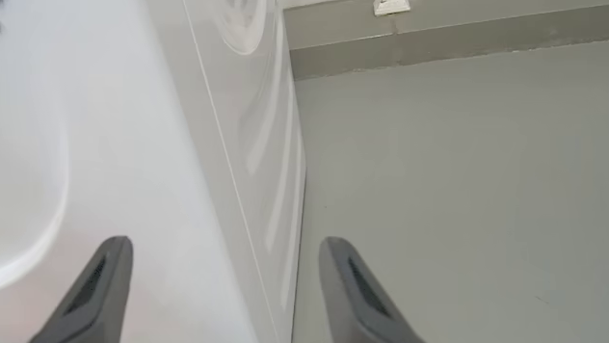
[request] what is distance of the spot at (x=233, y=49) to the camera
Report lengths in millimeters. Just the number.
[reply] 388
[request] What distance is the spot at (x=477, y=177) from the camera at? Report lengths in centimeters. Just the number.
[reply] 76.9
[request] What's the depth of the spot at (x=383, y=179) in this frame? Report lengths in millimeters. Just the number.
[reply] 804
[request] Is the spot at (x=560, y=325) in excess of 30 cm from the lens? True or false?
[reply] True
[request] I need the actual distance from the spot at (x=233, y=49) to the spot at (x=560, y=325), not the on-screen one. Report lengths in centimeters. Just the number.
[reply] 44.2
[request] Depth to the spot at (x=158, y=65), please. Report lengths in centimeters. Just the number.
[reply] 24.6
